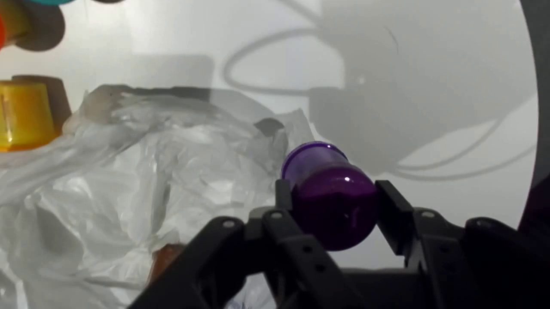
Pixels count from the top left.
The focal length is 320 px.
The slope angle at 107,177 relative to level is 4 degrees.
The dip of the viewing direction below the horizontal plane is 62 degrees.
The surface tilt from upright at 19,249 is 10 degrees.
